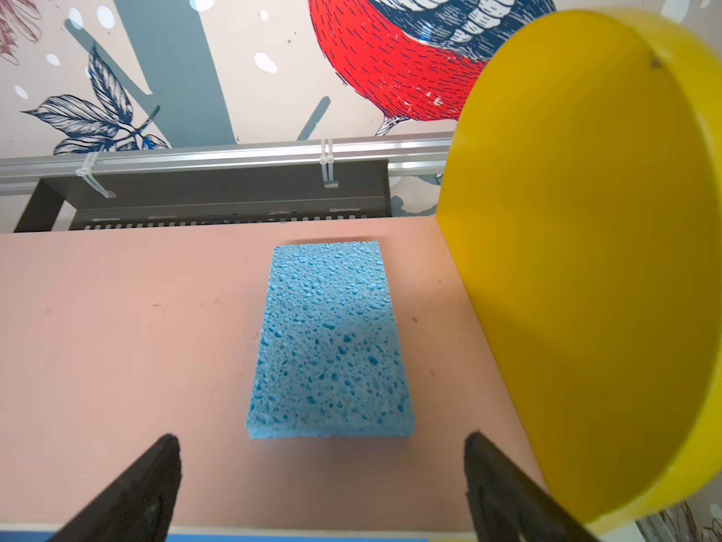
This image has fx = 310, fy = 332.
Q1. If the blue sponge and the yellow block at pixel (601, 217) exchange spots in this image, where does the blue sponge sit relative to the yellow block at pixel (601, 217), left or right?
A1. right

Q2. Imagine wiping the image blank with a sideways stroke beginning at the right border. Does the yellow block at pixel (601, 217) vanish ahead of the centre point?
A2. yes

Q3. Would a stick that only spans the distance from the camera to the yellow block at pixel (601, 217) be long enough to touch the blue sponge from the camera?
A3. no

